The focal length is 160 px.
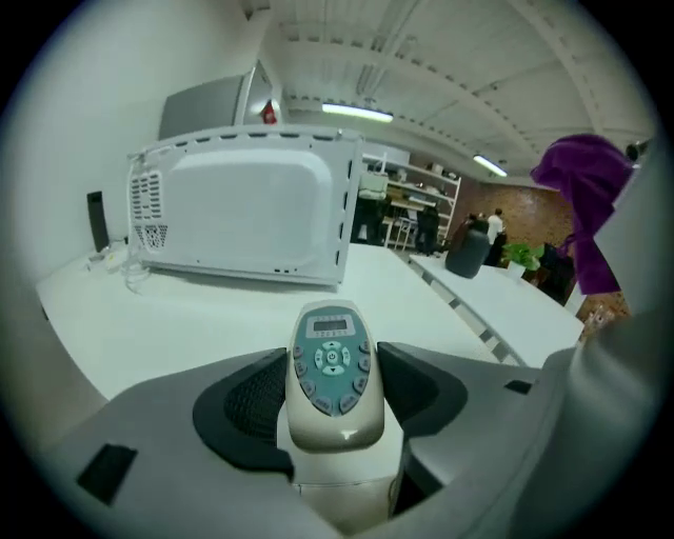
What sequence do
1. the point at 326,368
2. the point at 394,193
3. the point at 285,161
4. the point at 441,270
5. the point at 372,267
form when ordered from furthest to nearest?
the point at 394,193 > the point at 441,270 > the point at 372,267 > the point at 285,161 > the point at 326,368

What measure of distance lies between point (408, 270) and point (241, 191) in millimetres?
444

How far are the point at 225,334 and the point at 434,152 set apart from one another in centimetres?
478.0

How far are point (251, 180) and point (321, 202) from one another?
0.326 ft

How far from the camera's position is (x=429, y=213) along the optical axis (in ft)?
7.526

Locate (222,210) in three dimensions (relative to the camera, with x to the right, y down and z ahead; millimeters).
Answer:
(-164, -83, 197)

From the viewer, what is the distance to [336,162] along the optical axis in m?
0.198

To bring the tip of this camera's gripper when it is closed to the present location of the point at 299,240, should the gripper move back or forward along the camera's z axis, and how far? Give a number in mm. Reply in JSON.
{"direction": "forward", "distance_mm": 121}

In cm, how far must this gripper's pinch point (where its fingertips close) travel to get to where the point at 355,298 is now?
17.3

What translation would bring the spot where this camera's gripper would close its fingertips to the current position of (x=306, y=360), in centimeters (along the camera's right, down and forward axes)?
(-2.4, 0.0, -2.8)

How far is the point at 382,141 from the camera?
301.3 cm

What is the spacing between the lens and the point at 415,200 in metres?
3.147

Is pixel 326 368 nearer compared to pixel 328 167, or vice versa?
pixel 326 368

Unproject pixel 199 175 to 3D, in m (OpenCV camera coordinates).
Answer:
(-0.192, -0.130, 0.166)

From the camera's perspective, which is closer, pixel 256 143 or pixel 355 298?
pixel 256 143

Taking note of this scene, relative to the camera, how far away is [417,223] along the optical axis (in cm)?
258.4

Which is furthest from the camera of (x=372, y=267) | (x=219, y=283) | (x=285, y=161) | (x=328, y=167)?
(x=372, y=267)

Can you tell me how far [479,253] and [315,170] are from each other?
587 millimetres

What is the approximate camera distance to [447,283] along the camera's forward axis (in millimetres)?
433

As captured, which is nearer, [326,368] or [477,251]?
[326,368]

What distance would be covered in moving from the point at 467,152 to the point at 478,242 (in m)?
4.590

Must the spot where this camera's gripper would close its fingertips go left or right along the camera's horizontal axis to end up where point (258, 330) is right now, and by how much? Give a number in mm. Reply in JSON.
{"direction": "left", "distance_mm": 106}

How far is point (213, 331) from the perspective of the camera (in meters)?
0.166

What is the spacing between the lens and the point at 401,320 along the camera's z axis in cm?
24.0

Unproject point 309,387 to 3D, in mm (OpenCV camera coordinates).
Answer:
(-14, 63, 71)

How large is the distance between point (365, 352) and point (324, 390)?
0.030 m

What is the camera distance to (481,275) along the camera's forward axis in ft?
1.759
